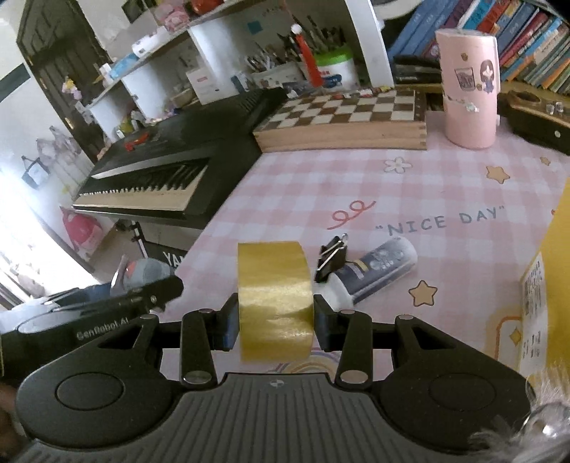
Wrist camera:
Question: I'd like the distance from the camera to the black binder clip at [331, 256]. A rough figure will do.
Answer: Around 25 centimetres.

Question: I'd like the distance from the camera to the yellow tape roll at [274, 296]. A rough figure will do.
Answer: Around 13 centimetres.

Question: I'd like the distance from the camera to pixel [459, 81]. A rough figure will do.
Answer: Around 23 centimetres.

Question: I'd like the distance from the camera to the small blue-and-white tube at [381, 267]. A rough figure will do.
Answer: Around 20 centimetres.

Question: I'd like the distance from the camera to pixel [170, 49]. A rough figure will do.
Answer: Around 79 centimetres.

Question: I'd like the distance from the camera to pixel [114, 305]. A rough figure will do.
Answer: Around 13 centimetres.

